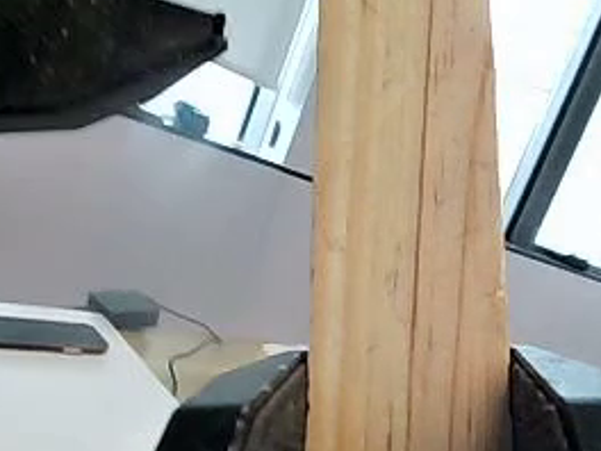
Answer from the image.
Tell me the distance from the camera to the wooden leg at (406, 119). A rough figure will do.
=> Approximately 103 millimeters.
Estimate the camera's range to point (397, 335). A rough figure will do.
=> Approximately 94 millimeters.
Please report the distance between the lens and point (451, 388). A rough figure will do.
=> Approximately 91 millimeters.
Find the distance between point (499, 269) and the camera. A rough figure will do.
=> Approximately 97 millimeters.
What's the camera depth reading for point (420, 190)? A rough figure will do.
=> Approximately 99 millimeters.
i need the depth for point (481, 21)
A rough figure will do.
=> Approximately 107 millimeters.
